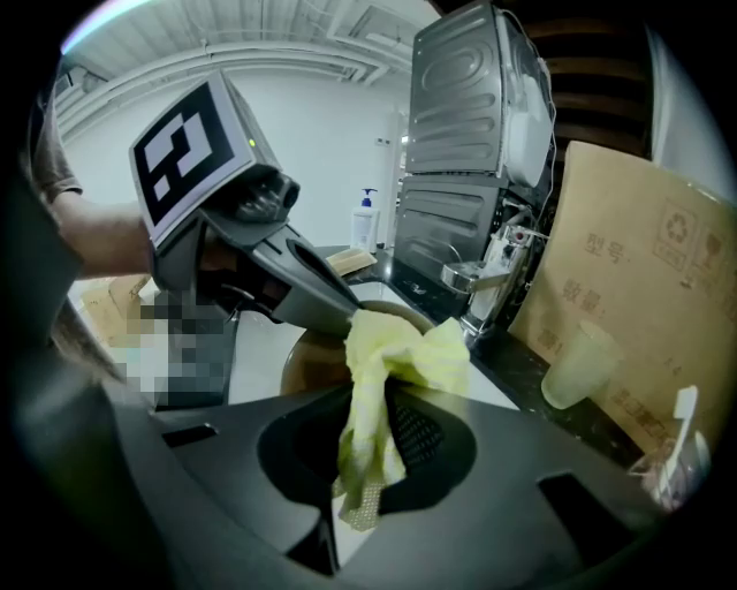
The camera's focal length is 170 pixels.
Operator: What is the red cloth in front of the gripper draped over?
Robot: The cloth is yellow, not red.
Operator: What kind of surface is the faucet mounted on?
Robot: It is mounted on a dark, shiny countertop.
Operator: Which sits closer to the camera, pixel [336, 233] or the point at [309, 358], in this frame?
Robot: the point at [309, 358]
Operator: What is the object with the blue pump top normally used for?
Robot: It is normally used for dispensing liquid such as hand soap.
